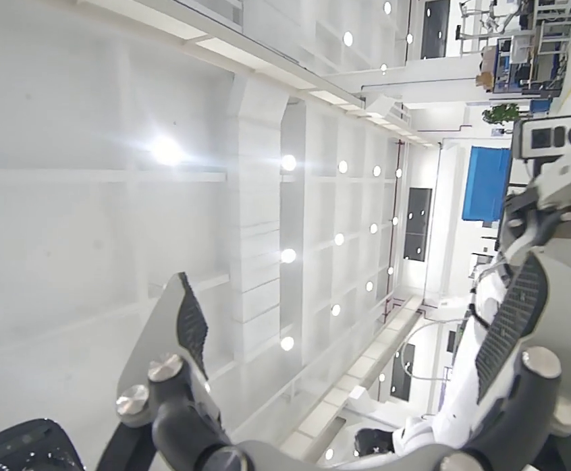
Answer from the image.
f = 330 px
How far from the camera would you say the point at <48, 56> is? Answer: 335.4 centimeters or so.
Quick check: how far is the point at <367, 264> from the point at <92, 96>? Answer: It's about 499.6 centimeters.
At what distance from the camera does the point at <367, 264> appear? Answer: It's 631.5 centimeters away.
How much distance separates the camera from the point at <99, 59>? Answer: 362.3 centimeters.
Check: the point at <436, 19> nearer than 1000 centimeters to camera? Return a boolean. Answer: True
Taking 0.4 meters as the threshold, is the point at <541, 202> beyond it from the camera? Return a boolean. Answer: False
